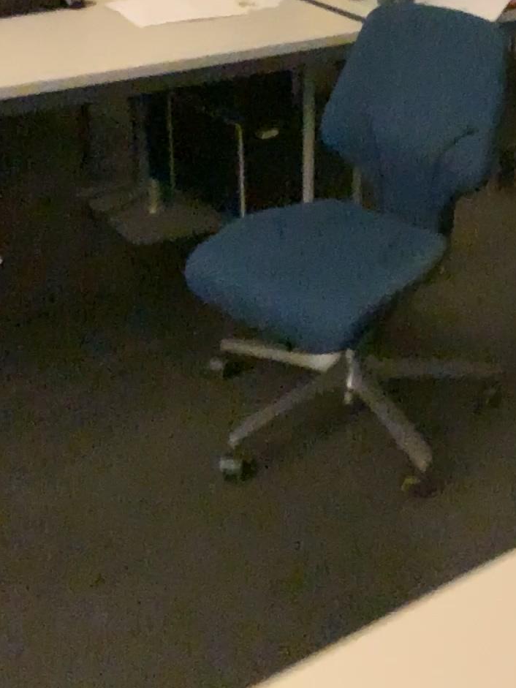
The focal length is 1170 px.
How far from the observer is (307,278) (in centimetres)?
225

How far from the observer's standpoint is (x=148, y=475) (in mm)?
2424

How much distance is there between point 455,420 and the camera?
2.57 metres

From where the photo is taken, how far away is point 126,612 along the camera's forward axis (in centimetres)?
208

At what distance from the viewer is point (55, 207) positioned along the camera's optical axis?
11.8ft

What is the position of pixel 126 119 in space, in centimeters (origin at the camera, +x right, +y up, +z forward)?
(-45, 77, 401)

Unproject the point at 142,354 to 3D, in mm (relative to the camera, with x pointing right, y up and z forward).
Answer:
(-273, -24, 2845)

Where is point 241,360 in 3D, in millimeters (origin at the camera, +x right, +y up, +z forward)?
(-38, -38, 2793)

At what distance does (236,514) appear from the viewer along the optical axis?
91.0 inches

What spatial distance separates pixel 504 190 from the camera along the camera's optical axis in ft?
12.3

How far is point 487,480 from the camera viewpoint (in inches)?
93.8

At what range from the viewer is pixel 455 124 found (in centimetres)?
234
